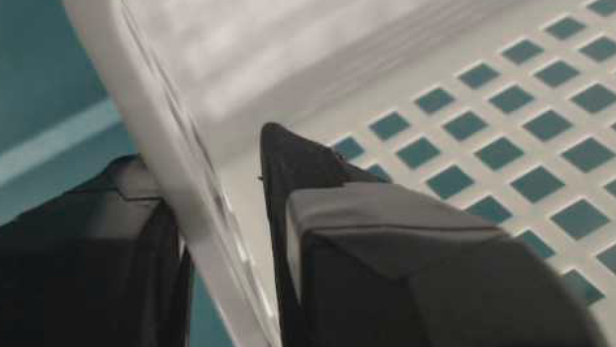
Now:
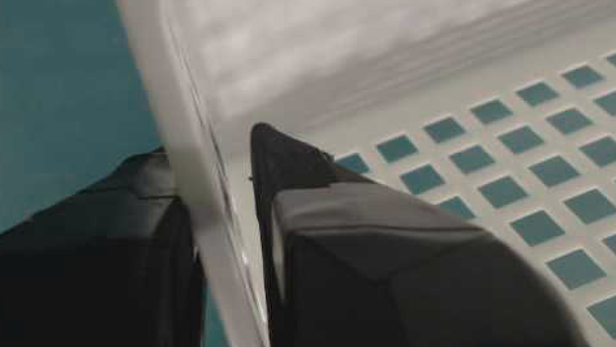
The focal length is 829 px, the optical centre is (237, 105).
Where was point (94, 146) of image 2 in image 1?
[61, 70]
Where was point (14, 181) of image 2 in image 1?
[15, 98]
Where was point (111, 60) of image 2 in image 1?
[63, 13]
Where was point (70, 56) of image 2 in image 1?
[38, 13]
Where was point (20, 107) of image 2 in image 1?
[11, 49]
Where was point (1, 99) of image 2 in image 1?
out of view
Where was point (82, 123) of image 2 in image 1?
[51, 55]
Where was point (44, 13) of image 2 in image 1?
out of view
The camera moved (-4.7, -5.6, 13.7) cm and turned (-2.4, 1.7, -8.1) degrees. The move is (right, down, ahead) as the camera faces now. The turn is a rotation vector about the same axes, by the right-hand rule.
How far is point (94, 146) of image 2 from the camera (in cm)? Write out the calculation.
Match in image 1: (61, 70)
Lens distortion: small
Corrected for the turn = (61, 70) rotated by (2.4, -1.7, 8.1) degrees = (44, 8)
Parallax in y = 8 - 146 = -138 px
Pixels from centre = 8 - 105 = -97 px
Depth = (focal length * move down - pixels from centre * move ahead) / parallax = (829 * (-5.6) - (-97) * 13.7) / (-138) = (-4642.4 - (-1328.9)) / (-138) = -3313.5 / (-138) = 24.0 cm
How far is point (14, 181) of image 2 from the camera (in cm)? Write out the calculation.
Match in image 1: (15, 98)
Lens distortion: small
Corrected for the turn = (15, 98) rotated by (2.4, -1.7, 8.1) degrees = (-6, 30)
Parallax in y = 30 - 181 = -151 px
Pixels from centre = 30 - 105 = -75 px
Depth = (focal length * move down - pixels from centre * move ahead) / parallax = (829 * (-5.6) - (-75) * 13.7) / (-151) = (-4642.4 - (-1027.5)) / (-151) = -3614.9 / (-151) = 23.9 cm
